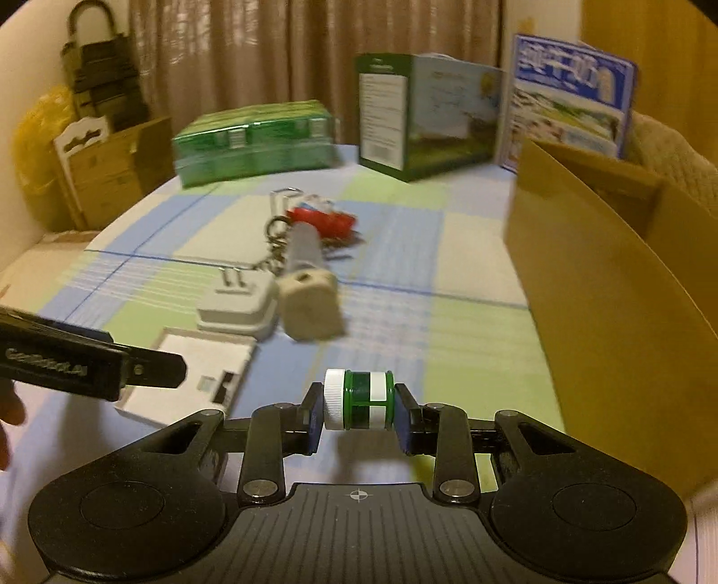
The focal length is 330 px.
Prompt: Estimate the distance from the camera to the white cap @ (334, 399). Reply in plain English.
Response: 13.1 cm or so.

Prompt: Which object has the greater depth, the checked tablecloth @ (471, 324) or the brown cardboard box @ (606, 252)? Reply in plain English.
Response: The checked tablecloth is further away.

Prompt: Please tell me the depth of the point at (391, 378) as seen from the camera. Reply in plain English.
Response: About 14.0 cm from the camera.

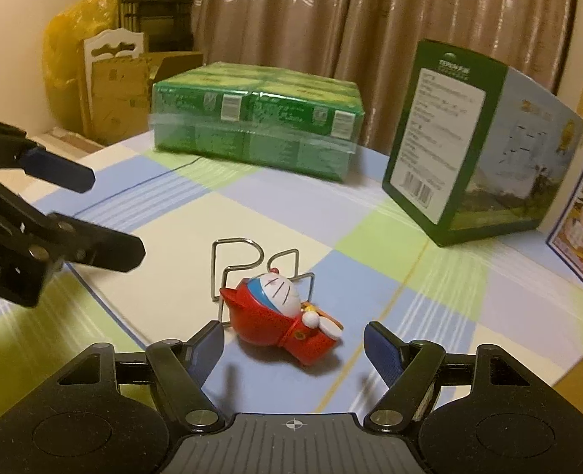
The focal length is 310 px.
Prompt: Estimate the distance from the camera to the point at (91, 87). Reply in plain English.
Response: 98.2 cm or so.

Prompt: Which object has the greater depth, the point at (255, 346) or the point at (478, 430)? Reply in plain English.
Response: The point at (255, 346) is further away.

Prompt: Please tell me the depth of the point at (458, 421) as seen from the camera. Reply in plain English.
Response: About 5.0 cm from the camera.

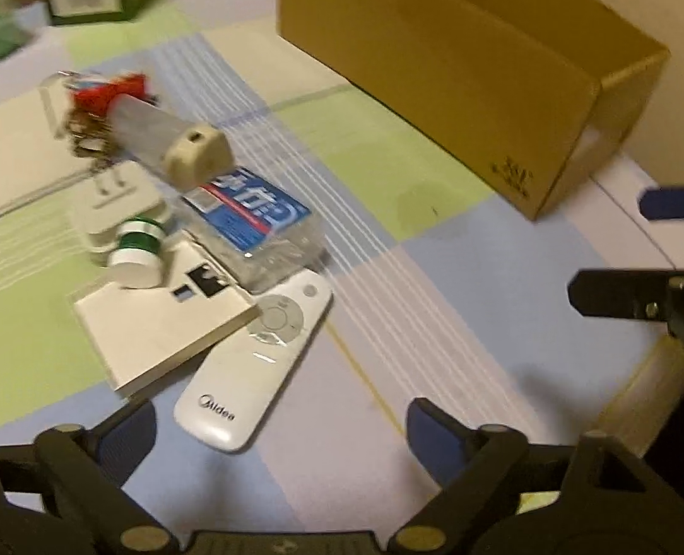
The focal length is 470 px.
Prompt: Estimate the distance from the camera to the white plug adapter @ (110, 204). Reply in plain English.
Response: 27.2 cm or so.

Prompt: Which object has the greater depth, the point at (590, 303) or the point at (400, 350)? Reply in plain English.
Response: The point at (400, 350) is further away.

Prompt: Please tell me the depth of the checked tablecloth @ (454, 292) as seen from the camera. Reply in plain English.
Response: About 29.9 cm from the camera.

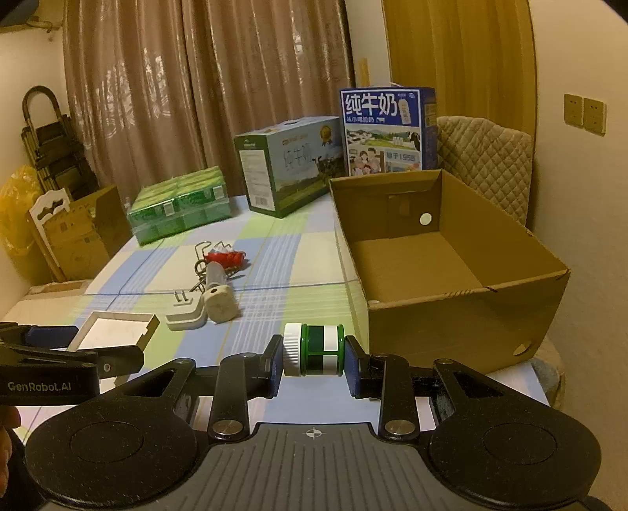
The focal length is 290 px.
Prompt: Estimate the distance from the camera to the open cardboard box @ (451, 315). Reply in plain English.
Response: 21.8 cm or so.

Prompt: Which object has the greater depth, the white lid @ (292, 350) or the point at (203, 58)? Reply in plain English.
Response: The point at (203, 58) is further away.

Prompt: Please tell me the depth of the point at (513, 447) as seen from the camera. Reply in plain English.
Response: About 4.3 cm from the camera.

